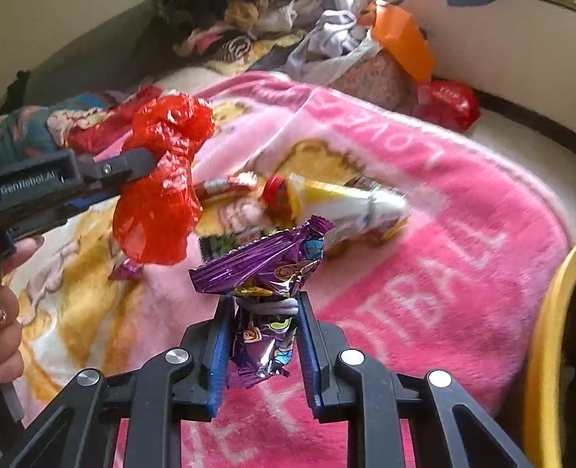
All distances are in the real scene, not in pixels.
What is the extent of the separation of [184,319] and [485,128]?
4.790 feet

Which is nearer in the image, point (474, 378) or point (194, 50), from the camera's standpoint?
point (474, 378)

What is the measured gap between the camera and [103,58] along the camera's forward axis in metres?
1.503

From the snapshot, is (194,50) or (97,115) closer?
(97,115)

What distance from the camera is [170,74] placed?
1473 millimetres

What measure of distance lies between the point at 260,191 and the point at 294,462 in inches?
11.00

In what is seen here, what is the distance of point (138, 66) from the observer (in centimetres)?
163.1

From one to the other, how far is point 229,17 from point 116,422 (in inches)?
69.72

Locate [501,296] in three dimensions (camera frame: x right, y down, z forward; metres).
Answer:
(0.167, 0.049, 0.180)

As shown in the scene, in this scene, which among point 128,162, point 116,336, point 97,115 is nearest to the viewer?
point 128,162

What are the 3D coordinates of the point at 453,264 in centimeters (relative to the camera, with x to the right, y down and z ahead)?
(13.4, 2.5, 20.9)

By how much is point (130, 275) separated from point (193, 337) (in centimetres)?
21.2

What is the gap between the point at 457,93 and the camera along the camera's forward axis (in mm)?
1136

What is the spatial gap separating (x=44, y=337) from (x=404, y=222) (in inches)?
16.95

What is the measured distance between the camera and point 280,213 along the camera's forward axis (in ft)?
0.985

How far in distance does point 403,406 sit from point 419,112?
1499 mm

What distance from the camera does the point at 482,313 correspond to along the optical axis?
6.95 inches

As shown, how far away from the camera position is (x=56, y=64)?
1350 mm

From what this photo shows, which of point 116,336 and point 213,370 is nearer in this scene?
point 213,370

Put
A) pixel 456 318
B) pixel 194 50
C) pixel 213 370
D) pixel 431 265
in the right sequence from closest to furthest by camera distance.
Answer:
pixel 213 370 < pixel 456 318 < pixel 431 265 < pixel 194 50

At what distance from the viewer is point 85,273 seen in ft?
1.065

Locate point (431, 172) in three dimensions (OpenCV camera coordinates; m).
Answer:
(0.154, -0.064, 0.283)

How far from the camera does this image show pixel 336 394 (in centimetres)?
6.9
